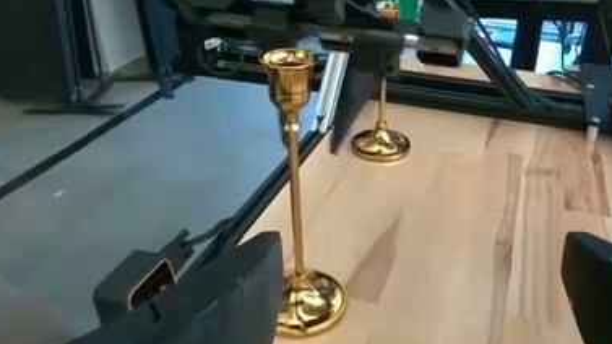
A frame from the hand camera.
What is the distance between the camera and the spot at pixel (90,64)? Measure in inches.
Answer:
117.6
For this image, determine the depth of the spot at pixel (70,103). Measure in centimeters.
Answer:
282.6
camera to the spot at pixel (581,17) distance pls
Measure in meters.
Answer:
0.958
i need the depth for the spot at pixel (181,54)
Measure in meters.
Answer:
0.804
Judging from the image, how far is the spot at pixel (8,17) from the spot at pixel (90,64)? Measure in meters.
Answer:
0.421
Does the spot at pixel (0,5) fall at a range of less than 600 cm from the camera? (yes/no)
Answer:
yes
